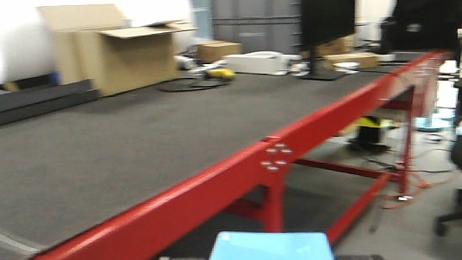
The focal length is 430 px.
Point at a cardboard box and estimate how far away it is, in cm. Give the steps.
Pixel: (121, 59)
Edge pixels: (52, 35), (175, 67)
Span in pixels = √((175 - 52)² + (67 - 35)²) = 127 px
Physical span ≈ 52.5 cm
Depth = focal length · physical span / span in pixels = 430 · 52.5 / 127 = 177.8 cm
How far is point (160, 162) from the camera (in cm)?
100.9
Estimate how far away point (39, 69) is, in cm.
193.4
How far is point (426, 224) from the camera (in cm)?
208.3
